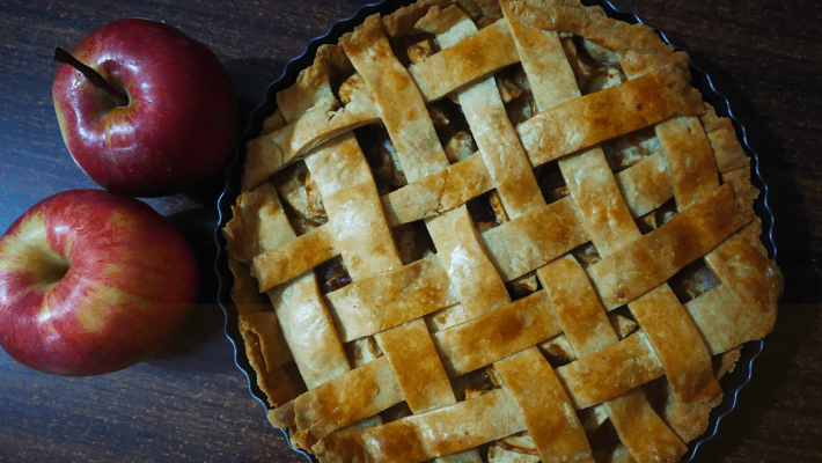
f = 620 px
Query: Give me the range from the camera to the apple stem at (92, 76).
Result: Roughly 0.233 metres
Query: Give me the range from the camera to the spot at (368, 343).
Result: Roughly 0.241 metres
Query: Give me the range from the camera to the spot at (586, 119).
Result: Roughly 0.235 metres
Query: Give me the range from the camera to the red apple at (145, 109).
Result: Roughly 0.239 metres
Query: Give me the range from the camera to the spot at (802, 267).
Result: Roughly 0.273 metres
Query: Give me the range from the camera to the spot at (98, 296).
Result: Roughly 0.238 metres
